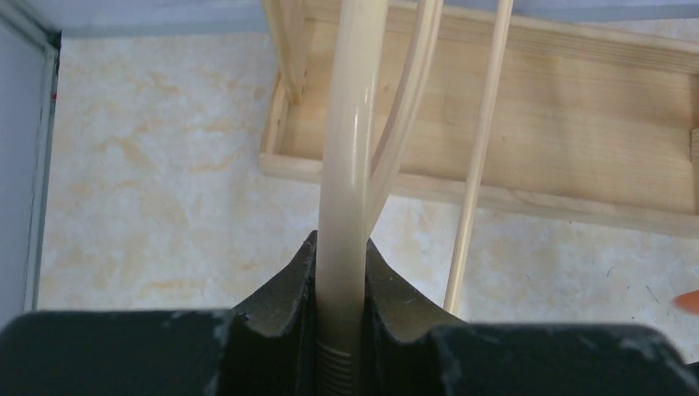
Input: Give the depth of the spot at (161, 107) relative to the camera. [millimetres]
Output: ~500 mm.
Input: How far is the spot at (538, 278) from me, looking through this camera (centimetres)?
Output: ~48 cm.
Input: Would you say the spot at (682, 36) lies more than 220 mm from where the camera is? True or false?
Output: True.
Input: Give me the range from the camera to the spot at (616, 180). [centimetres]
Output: ~51 cm.
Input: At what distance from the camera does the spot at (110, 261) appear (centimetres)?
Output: ~46 cm.
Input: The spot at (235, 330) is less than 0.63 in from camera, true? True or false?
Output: False.
